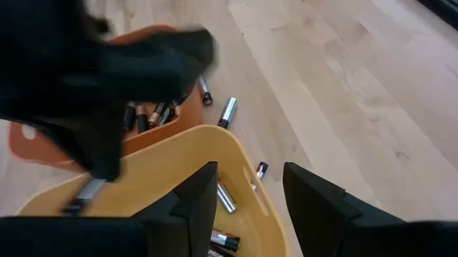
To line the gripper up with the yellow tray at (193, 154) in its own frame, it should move 0.049 m to the left and 0.052 m down.
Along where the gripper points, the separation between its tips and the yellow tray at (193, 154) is 0.117 m.
